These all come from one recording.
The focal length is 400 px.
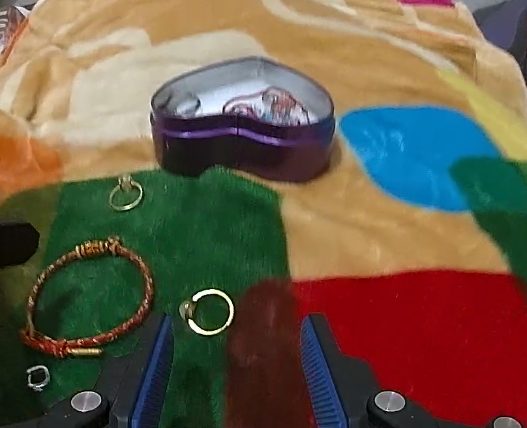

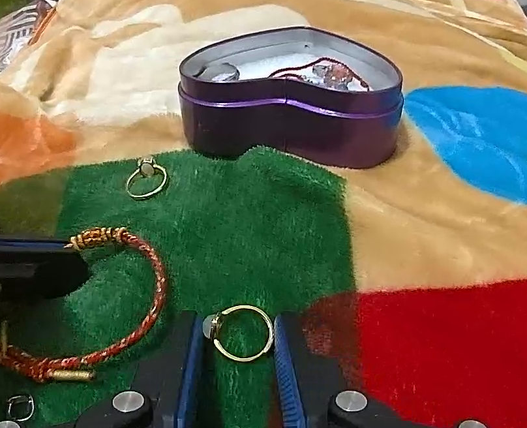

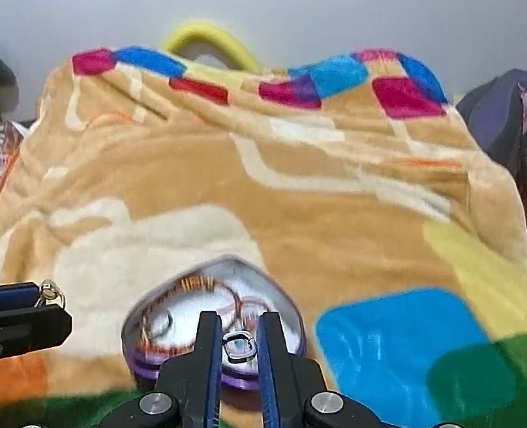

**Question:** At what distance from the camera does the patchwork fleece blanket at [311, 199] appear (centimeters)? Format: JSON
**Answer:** {"value_cm": 33.9}

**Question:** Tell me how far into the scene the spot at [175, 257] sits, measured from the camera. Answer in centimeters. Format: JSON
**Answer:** {"value_cm": 30.6}

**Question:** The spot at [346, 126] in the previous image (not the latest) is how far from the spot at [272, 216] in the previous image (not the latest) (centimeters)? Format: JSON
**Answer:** {"value_cm": 4.7}

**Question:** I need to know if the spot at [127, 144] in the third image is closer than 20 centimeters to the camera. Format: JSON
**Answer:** {"value": false}

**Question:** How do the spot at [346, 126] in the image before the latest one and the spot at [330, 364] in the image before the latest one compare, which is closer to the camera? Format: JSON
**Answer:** {"value": "spot at [330, 364] in the image before the latest one"}

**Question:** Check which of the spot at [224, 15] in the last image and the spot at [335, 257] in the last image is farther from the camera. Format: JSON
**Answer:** {"value": "spot at [224, 15] in the last image"}

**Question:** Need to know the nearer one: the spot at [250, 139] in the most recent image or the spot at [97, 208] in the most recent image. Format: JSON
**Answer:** {"value": "spot at [97, 208] in the most recent image"}

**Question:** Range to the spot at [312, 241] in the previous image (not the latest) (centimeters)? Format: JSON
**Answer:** {"value_cm": 13.4}

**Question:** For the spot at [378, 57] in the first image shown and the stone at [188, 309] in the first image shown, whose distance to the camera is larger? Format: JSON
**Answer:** {"value": "spot at [378, 57] in the first image shown"}

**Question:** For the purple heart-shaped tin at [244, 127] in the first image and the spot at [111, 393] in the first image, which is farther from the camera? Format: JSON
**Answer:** {"value": "purple heart-shaped tin at [244, 127] in the first image"}

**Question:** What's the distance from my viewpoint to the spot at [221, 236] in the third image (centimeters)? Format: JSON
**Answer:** {"value_cm": 32.0}

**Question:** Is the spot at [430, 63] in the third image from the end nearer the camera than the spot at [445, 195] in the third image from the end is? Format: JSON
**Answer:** {"value": false}

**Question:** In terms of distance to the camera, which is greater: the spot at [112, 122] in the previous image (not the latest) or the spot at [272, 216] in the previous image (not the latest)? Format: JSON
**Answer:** {"value": "spot at [112, 122] in the previous image (not the latest)"}

